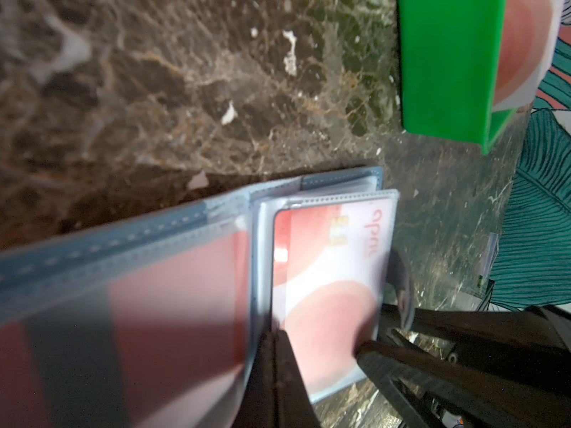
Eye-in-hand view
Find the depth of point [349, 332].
approximately 10.7 centimeters
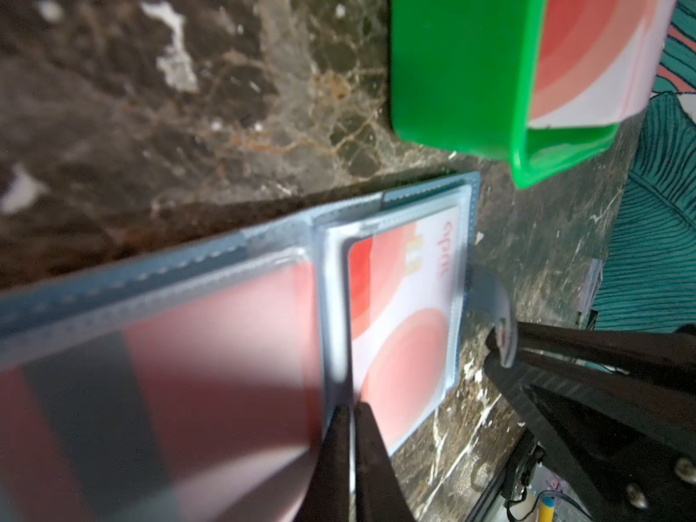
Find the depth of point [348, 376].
approximately 9.5 centimeters
